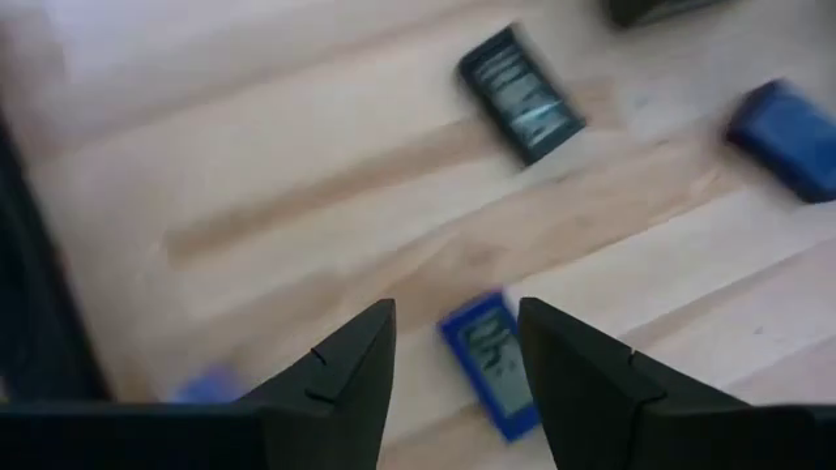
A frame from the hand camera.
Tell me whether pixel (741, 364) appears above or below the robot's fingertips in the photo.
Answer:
below
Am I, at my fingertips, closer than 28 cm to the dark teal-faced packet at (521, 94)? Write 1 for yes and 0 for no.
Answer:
1
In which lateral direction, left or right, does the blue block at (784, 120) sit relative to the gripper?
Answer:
right
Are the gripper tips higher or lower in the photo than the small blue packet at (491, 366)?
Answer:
higher
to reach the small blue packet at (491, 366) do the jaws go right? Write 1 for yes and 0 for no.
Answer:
1
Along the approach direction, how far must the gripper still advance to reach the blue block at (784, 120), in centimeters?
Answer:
12.1
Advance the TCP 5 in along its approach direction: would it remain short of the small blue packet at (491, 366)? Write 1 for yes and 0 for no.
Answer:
0
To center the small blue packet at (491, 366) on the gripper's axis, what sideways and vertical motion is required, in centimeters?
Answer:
right: 2.2, down: 6.5
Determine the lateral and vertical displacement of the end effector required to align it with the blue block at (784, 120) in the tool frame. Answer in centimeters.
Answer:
right: 17.0, up: 4.0
